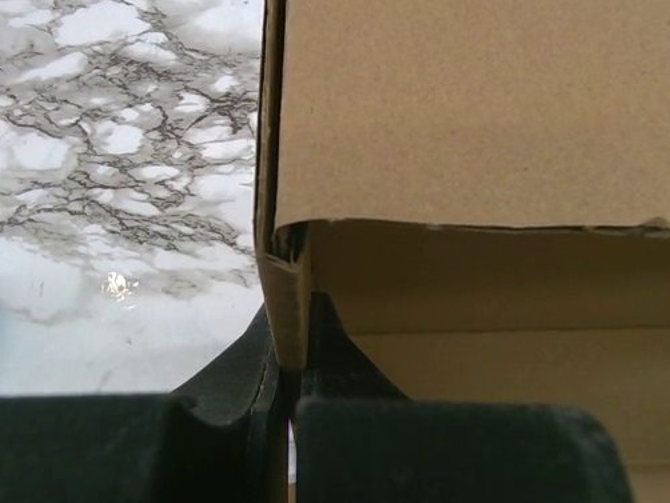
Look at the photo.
Question: Does the spot at (x=102, y=216) fall at a range of less than 5 in from the camera? True or false?
Answer: false

Question: Depth to the spot at (x=268, y=219), please.
Answer: roughly 2.8 in

Question: What's the range from the camera to the spot at (x=74, y=122)?
Answer: roughly 11.6 in

Question: how far is the spot at (x=589, y=18) from the spot at (x=647, y=422) in real life
Answer: roughly 8.6 in

Question: Depth reading at the spot at (x=647, y=422)?
Answer: roughly 9.4 in

